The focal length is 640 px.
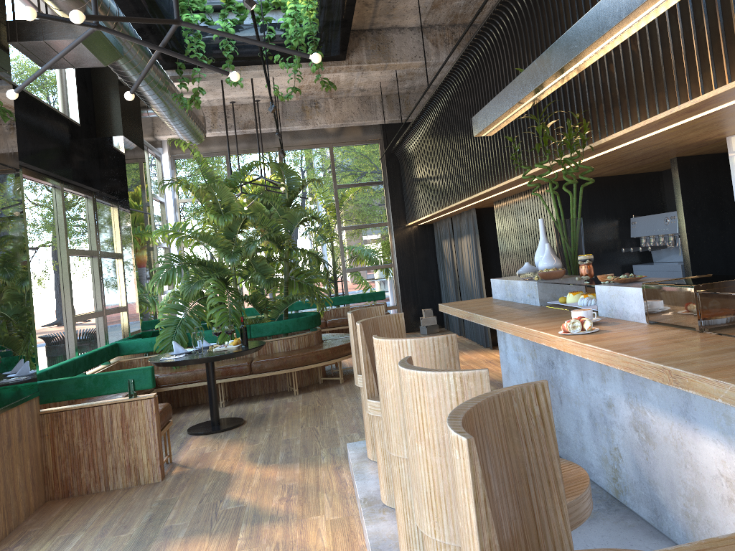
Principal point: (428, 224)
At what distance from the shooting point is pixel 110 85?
7.66 meters

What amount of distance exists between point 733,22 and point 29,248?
5860mm

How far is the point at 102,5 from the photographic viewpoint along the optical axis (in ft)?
16.0

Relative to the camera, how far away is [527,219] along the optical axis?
23.5 ft

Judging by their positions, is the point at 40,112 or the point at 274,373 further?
the point at 274,373

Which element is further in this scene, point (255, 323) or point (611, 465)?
point (255, 323)

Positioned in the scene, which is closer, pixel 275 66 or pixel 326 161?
pixel 275 66

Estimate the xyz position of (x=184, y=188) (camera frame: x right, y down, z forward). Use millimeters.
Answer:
(-3055, -453, 7970)

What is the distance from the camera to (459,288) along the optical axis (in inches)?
422

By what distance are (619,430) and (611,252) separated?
3.62 metres

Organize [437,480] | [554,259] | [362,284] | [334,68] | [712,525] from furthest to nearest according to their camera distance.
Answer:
[362,284], [334,68], [554,259], [712,525], [437,480]

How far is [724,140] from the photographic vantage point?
4.67 metres

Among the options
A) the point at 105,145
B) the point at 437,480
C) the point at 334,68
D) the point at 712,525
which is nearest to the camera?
the point at 437,480

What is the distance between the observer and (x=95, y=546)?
3.65 m

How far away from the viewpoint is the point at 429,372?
1.79 meters

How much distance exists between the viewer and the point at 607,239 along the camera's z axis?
6.45m

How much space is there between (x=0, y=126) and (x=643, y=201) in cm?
563

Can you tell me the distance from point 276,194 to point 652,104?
9.46 m

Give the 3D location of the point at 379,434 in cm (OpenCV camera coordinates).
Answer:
(-26, 111, 338)

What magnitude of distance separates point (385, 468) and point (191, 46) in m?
5.54

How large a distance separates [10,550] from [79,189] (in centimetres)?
429

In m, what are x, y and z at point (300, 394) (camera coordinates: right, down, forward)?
(-1.48, 1.97, 7.39)

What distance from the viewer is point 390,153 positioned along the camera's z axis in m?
12.3
